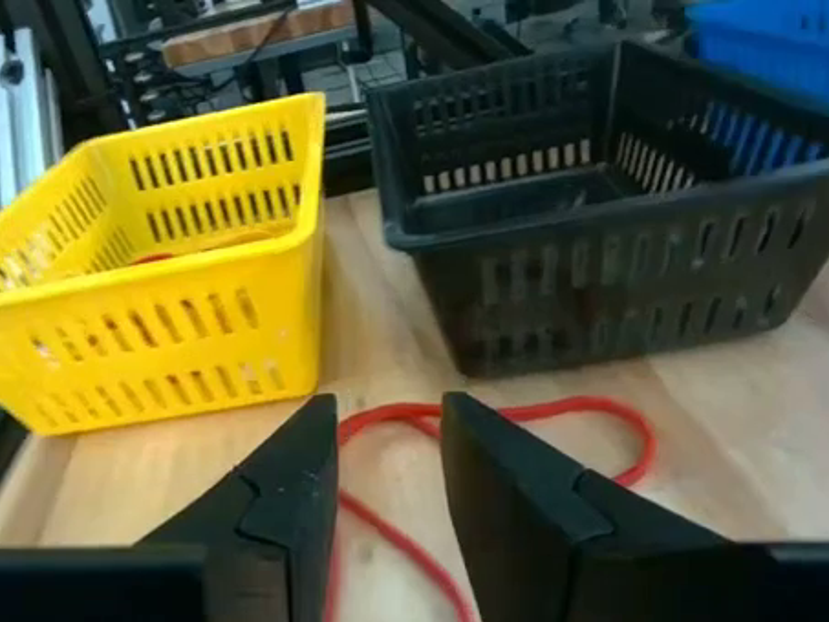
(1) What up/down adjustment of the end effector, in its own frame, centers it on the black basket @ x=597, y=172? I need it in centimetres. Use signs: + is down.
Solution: -2.7
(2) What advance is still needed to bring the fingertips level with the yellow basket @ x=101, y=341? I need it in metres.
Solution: 0.045
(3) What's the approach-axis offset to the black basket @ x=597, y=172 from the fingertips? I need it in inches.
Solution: 6.6
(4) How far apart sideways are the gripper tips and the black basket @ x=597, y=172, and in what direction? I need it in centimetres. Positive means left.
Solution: -9.8
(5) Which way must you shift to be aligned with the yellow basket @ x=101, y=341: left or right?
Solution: left
